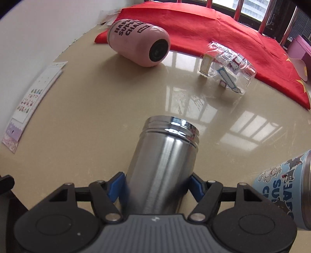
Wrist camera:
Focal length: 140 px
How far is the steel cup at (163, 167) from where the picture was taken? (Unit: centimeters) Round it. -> 10 cm.
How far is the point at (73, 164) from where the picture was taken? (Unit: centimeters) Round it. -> 18 cm.
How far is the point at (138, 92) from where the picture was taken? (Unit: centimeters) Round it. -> 23 cm.
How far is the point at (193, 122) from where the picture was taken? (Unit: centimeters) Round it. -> 20 cm.
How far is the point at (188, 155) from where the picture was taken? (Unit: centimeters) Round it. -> 11 cm.
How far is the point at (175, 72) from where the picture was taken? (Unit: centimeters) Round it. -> 25 cm.
